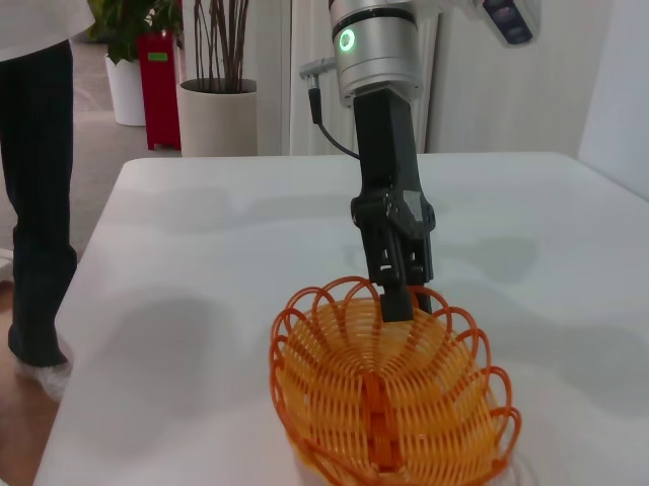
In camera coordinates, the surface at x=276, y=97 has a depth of 2.103 m.
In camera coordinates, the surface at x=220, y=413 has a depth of 0.353 m.
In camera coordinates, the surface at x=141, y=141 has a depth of 2.979 m.
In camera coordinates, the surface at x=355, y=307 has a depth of 0.411 m.
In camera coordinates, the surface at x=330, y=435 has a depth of 0.327 m.
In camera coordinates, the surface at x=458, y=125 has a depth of 1.477 m.
